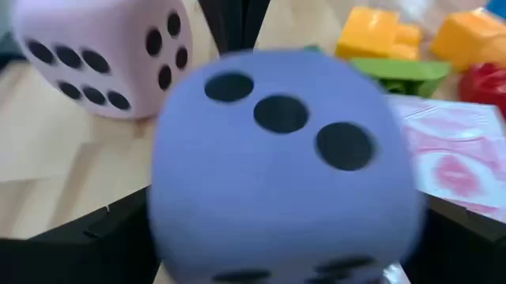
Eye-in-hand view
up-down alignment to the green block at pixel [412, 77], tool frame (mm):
up: 37
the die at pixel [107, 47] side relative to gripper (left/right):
left
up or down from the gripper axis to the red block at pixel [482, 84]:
up
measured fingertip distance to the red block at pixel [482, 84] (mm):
173
